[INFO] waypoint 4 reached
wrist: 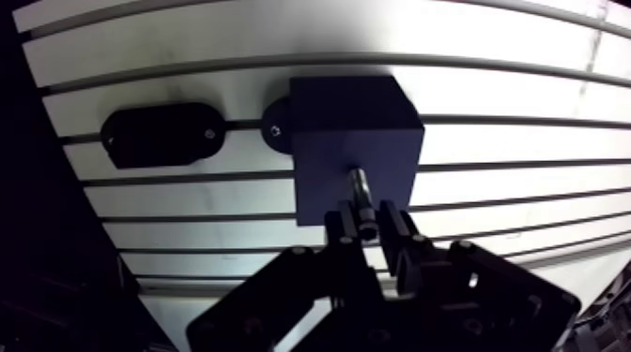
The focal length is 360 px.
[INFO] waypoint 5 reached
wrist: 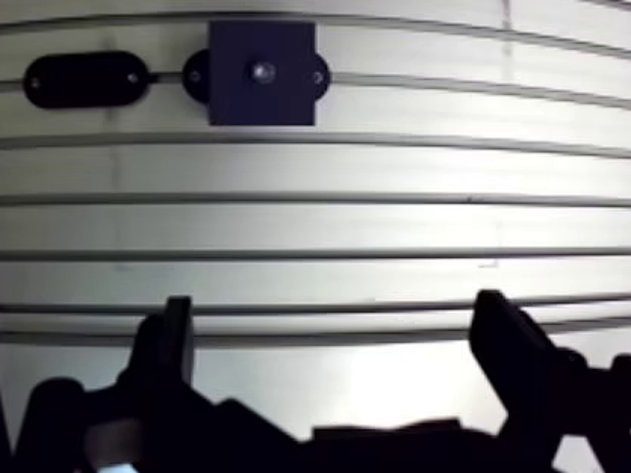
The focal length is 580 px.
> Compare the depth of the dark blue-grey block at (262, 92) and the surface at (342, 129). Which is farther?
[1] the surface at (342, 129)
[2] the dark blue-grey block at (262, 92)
1
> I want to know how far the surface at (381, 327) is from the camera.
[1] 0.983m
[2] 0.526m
2
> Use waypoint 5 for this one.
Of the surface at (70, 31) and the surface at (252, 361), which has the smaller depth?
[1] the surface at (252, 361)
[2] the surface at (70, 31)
2
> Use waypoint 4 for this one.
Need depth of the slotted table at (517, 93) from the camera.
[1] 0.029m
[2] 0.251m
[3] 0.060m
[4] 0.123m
2
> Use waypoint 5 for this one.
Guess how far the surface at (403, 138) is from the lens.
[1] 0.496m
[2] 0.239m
1
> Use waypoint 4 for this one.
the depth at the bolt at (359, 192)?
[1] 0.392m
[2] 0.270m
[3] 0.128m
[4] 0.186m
4
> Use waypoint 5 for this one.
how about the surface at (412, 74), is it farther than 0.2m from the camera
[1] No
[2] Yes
2
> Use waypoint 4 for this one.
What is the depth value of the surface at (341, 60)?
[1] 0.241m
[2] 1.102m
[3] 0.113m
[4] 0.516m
1
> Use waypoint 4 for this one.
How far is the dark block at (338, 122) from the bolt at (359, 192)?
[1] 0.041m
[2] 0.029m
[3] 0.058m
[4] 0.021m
1
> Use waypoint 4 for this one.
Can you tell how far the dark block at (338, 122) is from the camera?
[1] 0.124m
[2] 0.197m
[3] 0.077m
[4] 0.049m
2
